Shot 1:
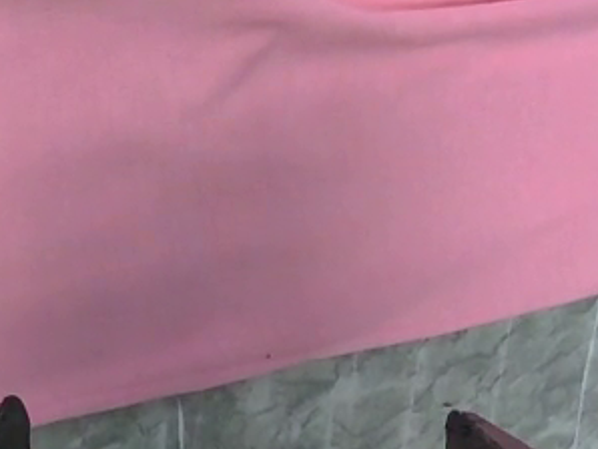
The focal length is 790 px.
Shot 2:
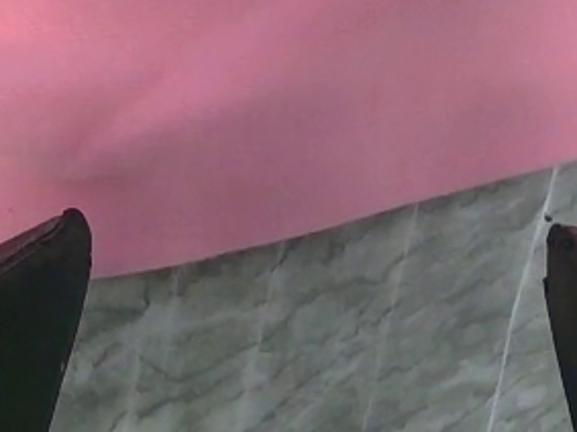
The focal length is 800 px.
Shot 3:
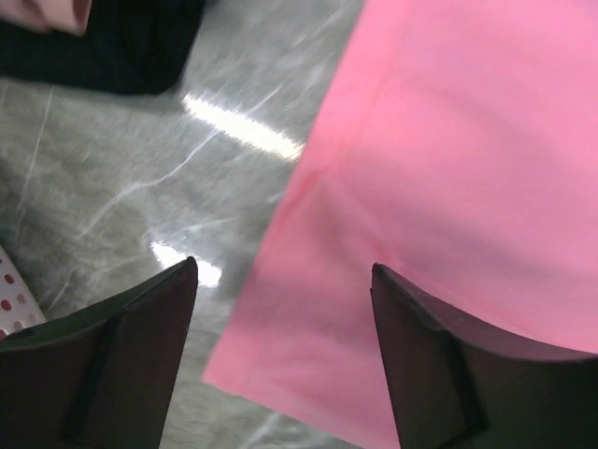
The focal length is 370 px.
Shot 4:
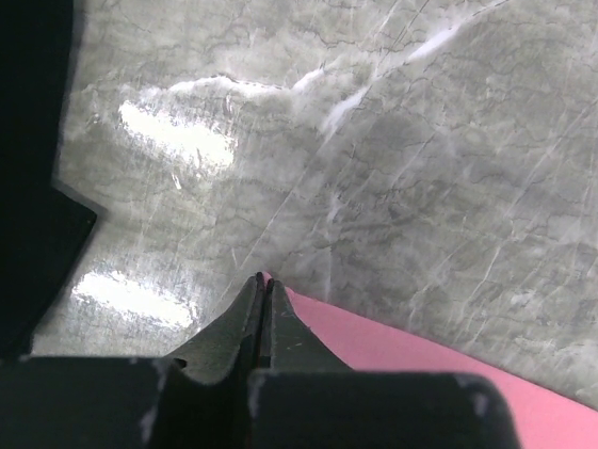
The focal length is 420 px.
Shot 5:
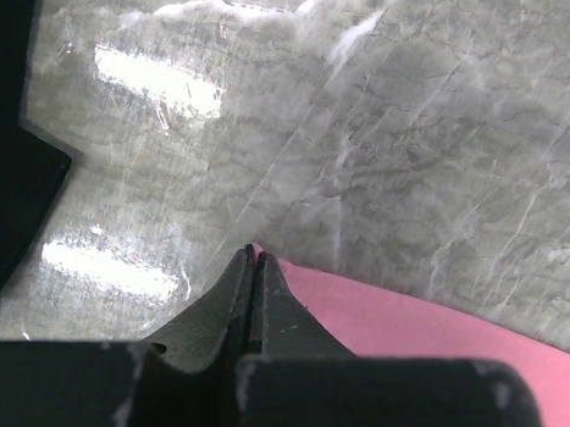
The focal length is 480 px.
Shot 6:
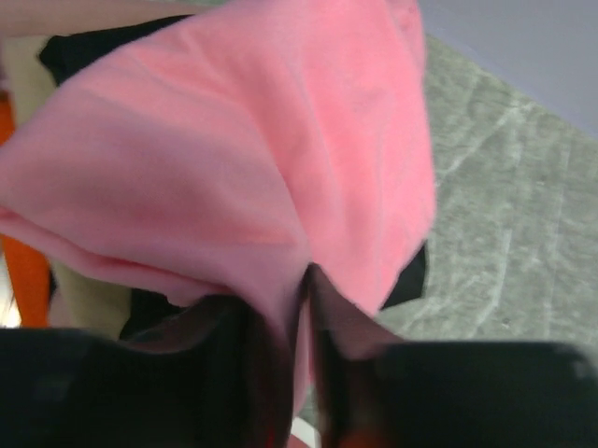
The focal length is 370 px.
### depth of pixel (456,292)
43.7 cm

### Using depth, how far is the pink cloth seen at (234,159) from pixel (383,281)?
10.9 cm

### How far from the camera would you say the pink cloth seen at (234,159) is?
12.9 cm

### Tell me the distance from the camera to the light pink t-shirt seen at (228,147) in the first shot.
22.5 cm

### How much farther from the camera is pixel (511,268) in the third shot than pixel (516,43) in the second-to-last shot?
4.5 cm

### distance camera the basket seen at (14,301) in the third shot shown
17.1 cm

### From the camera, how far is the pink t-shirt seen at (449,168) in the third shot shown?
18.4 cm

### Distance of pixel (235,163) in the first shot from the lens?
22.6 cm

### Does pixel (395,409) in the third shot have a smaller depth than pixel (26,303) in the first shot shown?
yes

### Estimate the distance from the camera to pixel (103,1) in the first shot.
21.0 cm

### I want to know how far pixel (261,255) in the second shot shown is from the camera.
19.9 cm

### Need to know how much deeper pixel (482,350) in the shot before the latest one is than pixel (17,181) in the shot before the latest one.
2.8 cm

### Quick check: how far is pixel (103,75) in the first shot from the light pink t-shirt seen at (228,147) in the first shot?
3.9 cm

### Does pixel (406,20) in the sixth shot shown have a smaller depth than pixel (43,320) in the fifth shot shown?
no

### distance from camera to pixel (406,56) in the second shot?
19.4 cm

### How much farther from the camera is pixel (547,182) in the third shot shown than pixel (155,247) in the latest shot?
7.2 cm

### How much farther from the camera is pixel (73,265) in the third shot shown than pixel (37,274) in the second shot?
6.3 cm

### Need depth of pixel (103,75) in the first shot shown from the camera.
21.0 cm

